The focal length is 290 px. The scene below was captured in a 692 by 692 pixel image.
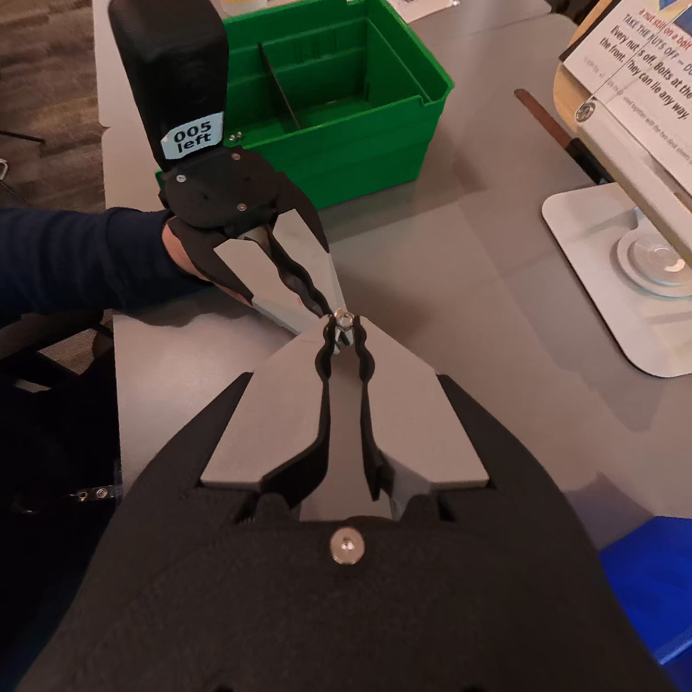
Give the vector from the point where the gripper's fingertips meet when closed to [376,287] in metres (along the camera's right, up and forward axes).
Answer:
(0.034, 0.049, 0.161)

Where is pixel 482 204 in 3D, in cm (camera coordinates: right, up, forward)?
(16.4, 17.0, 34.8)

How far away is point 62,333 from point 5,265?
148 mm

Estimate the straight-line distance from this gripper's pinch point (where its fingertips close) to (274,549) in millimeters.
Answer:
115

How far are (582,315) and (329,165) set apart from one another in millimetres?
298

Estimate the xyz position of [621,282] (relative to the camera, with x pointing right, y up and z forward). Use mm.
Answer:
(284, 66, 299)

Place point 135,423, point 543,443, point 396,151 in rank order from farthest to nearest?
point 396,151 → point 135,423 → point 543,443

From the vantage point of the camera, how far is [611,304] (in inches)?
11.44

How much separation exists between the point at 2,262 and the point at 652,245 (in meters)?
0.638

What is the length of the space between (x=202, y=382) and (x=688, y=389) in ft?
1.477

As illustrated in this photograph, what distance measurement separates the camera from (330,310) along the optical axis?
18.8 centimetres

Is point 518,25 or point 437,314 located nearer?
point 437,314

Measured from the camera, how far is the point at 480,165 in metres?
0.370

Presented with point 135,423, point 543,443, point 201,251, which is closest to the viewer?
point 201,251

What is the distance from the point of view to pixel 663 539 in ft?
0.645

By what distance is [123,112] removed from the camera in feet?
1.434

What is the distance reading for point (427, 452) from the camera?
0.070 m

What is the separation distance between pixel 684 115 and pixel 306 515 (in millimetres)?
388

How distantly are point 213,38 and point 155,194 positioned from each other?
0.318 metres

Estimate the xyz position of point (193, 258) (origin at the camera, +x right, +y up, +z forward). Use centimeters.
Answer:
(-9.5, 5.4, 18.0)

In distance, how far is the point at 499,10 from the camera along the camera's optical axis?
19.45 inches

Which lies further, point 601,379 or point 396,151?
point 396,151

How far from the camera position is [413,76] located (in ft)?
1.028

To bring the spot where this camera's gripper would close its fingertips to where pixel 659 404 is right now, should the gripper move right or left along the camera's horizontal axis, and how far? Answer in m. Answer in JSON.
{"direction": "right", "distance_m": 0.279}

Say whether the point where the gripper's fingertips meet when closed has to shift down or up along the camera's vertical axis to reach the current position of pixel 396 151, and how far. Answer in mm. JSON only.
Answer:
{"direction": "up", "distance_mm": 194}

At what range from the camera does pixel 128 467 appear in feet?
0.847
